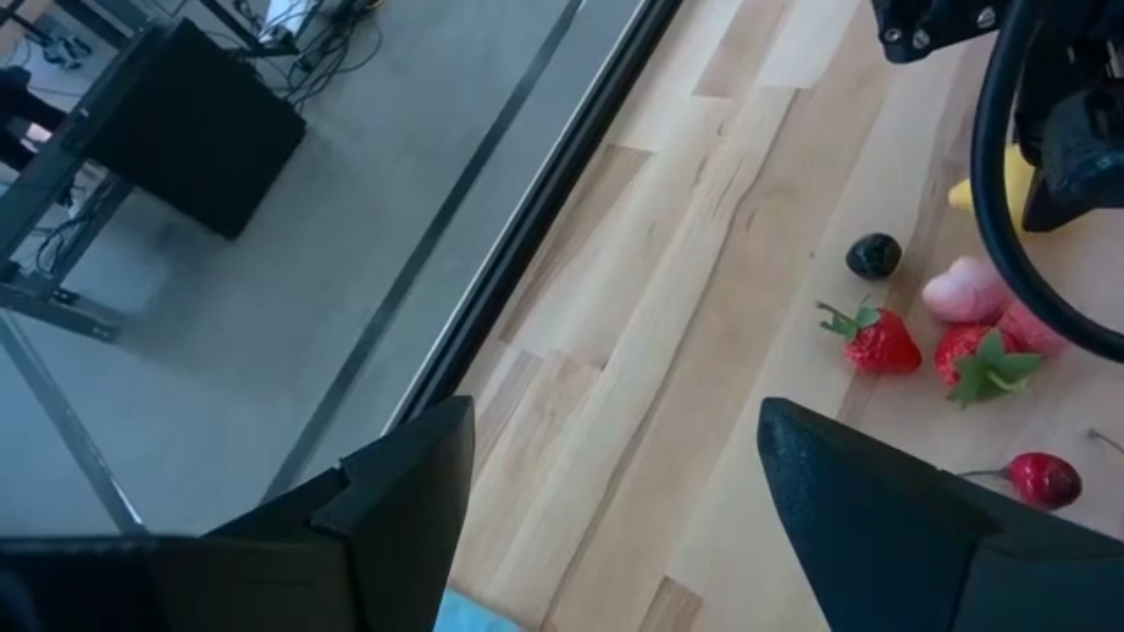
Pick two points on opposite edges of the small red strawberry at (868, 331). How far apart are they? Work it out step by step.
Real size ~ 3.1 cm
Edges: (865, 370), (871, 308)
Apparent size = sqrt((871 - 865)**2 + (370 - 308)**2) = 62 px
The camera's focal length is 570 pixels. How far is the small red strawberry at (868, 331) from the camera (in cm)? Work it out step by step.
Distance from the camera = focal length * real size / apparent size = 570 * 3.1 / 62 = 28.5 cm
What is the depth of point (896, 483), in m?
0.070
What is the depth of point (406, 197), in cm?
209.8
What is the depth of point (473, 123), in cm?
212.4
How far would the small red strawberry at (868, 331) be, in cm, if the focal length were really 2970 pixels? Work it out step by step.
Distance from the camera = focal length * real size / apparent size = 2970 * 3.1 / 62 = 148.5 cm
